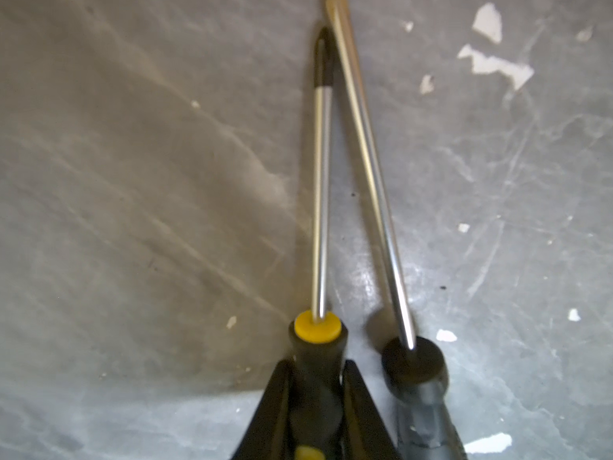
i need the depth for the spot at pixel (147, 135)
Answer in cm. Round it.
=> 7 cm.
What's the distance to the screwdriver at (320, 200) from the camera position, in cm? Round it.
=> 7 cm.
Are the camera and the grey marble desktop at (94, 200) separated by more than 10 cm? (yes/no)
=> No.
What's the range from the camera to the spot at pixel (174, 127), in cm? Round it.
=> 7 cm.
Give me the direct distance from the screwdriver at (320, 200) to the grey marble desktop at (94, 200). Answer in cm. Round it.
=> 6 cm.
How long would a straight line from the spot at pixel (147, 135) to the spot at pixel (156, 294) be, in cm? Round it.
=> 4 cm.
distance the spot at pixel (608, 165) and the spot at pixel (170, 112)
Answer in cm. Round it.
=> 13 cm.
